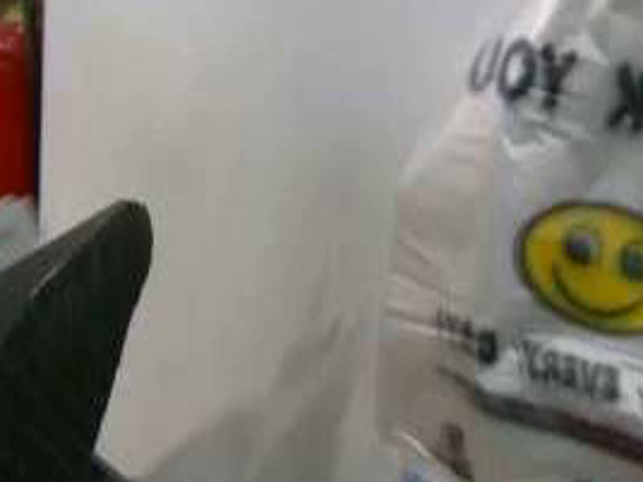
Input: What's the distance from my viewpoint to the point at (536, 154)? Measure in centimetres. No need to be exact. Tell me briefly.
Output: Depth: 50cm.
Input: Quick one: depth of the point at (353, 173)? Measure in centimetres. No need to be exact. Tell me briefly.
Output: Estimated at 66cm.
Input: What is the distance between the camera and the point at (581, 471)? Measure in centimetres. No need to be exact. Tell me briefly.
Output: Roughly 49cm.
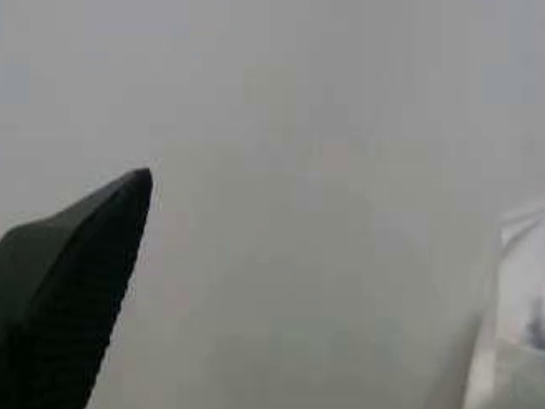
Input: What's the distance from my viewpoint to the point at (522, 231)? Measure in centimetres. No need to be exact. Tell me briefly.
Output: Depth: 44cm.
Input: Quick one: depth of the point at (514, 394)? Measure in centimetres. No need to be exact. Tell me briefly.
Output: Estimated at 42cm.
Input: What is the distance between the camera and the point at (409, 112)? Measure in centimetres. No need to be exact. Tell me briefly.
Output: Roughly 43cm.
